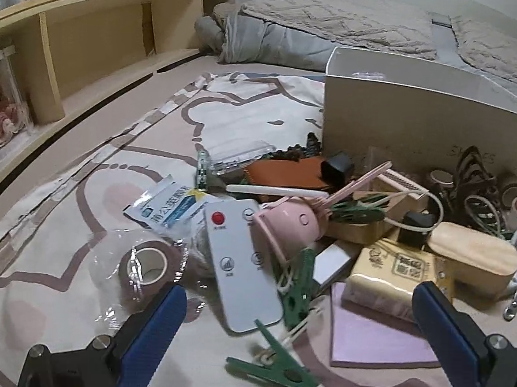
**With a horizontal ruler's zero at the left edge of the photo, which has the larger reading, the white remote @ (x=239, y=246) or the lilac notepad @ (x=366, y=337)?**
The lilac notepad.

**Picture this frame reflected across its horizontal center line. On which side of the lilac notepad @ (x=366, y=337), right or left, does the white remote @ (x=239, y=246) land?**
Left.

